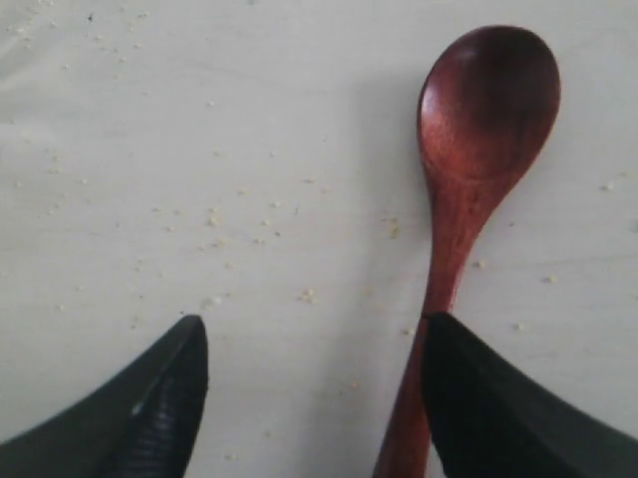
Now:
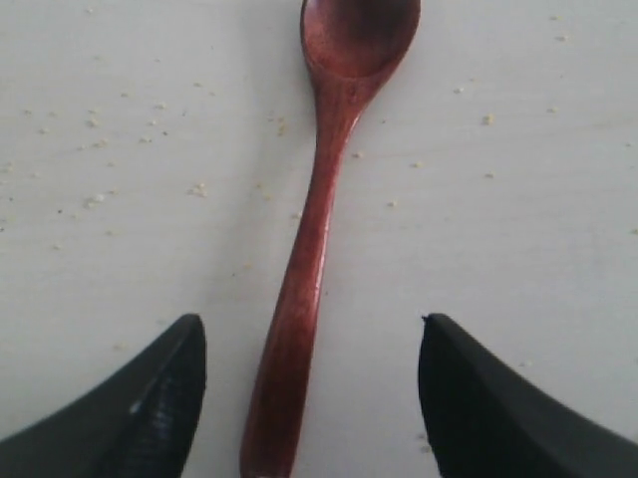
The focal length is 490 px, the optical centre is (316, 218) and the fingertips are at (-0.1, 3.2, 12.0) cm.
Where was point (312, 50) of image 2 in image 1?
[430, 146]
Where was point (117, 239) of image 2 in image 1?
[231, 344]
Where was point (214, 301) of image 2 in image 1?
[322, 418]
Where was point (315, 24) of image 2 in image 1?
[434, 114]
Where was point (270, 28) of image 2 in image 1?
[386, 115]
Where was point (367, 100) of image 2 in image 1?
[492, 207]
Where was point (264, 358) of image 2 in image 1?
out of view
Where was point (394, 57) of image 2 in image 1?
[526, 156]
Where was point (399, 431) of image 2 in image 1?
out of view
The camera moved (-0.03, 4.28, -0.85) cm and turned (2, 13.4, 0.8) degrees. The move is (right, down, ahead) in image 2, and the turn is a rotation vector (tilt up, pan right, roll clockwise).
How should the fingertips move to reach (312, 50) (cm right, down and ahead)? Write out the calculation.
In image 1: (430, 146)
Lens distortion: small
Corrected for the turn = (430, 146) rotated by (-2, -13.4, -0.8) degrees = (312, 164)
Parallax in y = 164 - 50 = 114 px
Pixels from centre = 164 - 218 = -54 px
Depth = (focal length * move down - pixels from centre * move ahead) / parallax = (490 * 4.28 - (-54) * (-0.85)) / 114 = (2097.2 - 45.9) / 114 = 2051.3 / 114 = 18.0 cm
Right of the camera = (x - centre x) * depth / focal length = (312 - 316) * 18.0 / 490 = -0.1 cm
Down from the camera = (y - centre y) * depth / focal length = (50 - 218) * 18.0 / 490 = -6.2 cm
Offset = (right, down, depth) - fingertips = (-0.1, -6.2, 18.0) - (-0.1, 3.2, 12.0) = (0.0, -9.4, 6.0) cm
Is that point where the fingertips would close? no
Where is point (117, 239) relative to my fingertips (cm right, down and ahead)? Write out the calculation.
In image 1: (231, 344)
Lens distortion: small
Corrected for the turn = (231, 344) rotated by (-2, -13.4, -0.8) degrees = (106, 374)
Parallax in y = 374 - 239 = 135 px
Pixels from centre = 374 - 218 = 156 px
Depth = (focal length * move down - pixels from centre * move ahead) / parallax = (490 * 4.28 - 156 * (-0.85)) / 135 = (2097.2 - (-132.6)) / 135 = 2229.8 / 135 = 16.5 cm
Right of the camera = (x - centre x) * depth / focal length = (117 - 316) * 16.5 / 490 = -6.7 cm
Down from the camera = (y - centre y) * depth / focal length = (239 - 218) * 16.5 / 490 = 0.7 cm
Offset = (right, down, depth) - fingertips = (-6.7, 0.7, 16.5) - (-0.1, 3.2, 12.0) = (-6.6, -2.5, 4.5) cm
Is that point where the fingertips would close? no
